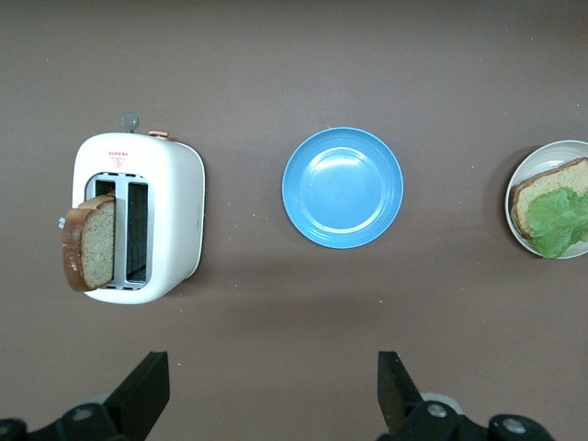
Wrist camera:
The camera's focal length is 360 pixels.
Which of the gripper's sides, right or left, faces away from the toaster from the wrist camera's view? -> Right
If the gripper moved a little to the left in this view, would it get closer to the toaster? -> Yes
